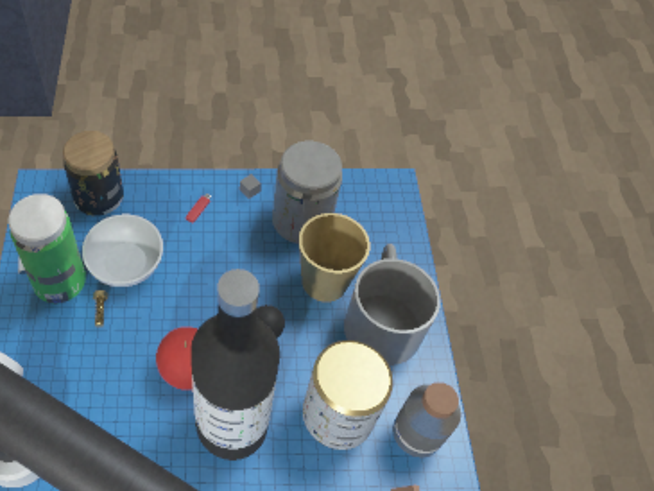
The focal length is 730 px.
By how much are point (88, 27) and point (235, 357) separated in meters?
2.054

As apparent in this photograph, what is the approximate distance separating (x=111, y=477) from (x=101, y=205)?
497 mm

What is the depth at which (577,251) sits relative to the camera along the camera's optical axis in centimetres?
206.9

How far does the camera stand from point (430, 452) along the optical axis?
780 millimetres

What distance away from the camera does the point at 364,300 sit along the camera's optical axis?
0.874 m

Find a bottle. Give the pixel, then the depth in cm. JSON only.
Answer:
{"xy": [427, 420], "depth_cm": 72.7}

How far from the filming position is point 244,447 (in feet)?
2.394

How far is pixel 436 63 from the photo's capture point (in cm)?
238.9

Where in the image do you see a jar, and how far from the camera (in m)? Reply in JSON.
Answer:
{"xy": [94, 172], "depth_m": 0.814}

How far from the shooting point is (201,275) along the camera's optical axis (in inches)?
34.10

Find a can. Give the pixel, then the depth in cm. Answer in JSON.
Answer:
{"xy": [346, 395], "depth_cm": 69.8}

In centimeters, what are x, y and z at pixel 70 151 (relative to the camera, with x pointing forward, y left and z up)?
(81.5, 29.9, 10.9)

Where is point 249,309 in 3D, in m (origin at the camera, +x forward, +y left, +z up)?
(0.529, 0.056, -0.046)

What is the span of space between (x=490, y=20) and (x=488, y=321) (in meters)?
1.118

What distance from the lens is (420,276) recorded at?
81.8cm

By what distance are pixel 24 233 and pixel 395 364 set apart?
0.425 meters

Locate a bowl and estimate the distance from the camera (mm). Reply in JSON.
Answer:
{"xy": [122, 249], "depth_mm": 865}

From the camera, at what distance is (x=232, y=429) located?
676 mm
